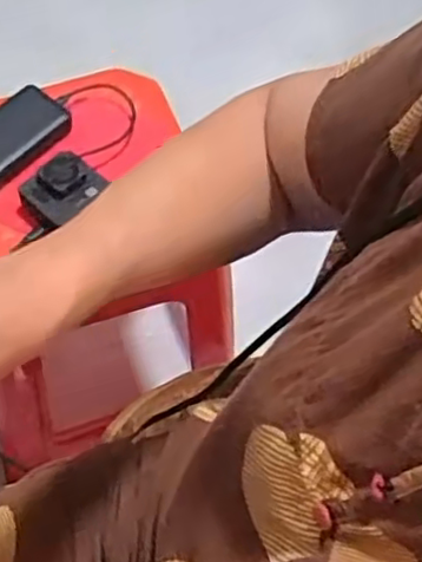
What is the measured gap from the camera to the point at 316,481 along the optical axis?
1.030 feet

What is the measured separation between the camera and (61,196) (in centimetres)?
76.6

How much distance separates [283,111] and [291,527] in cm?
22.4

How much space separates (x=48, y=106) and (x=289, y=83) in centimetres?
47.8

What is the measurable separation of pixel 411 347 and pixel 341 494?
0.220 ft

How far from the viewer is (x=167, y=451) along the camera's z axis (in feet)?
1.62

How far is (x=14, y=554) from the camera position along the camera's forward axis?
1.713 ft

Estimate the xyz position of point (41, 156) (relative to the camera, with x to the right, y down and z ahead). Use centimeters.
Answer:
(-19.4, -14.2, 84.0)

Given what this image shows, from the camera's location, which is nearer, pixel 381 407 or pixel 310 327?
pixel 381 407

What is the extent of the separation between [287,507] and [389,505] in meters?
0.06

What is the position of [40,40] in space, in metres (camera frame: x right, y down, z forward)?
(-0.543, -0.761, 2.339)

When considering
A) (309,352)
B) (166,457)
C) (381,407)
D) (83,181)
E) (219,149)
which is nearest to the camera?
(381,407)

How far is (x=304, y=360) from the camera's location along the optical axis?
1.078 ft

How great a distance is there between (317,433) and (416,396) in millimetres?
50

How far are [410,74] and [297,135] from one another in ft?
0.31

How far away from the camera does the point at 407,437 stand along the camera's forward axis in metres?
0.28

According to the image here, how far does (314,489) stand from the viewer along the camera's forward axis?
314mm

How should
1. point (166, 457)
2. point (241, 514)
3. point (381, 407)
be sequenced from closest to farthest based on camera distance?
point (381, 407) → point (241, 514) → point (166, 457)

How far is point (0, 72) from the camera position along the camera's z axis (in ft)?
7.40

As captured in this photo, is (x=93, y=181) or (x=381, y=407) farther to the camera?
(x=93, y=181)

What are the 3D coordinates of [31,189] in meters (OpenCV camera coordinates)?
(-0.187, -0.095, 0.760)

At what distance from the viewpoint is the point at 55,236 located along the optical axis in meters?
0.37

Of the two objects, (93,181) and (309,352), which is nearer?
(309,352)
